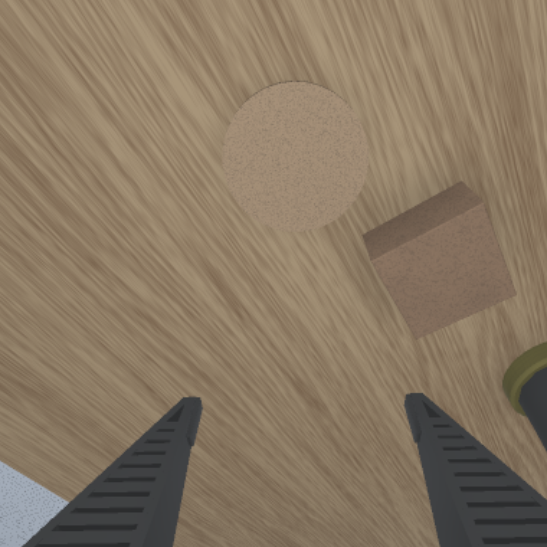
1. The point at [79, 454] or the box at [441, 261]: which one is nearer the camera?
the box at [441, 261]
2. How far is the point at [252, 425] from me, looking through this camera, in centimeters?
approximately 42.2 centimeters
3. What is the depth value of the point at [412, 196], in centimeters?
approximately 29.4 centimeters
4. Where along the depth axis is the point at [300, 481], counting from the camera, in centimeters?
approximately 47.2 centimeters
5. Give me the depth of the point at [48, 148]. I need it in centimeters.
approximately 28.8 centimeters
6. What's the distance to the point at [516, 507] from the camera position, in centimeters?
approximately 8.6 centimeters
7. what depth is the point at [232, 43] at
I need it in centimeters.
approximately 25.5 centimeters
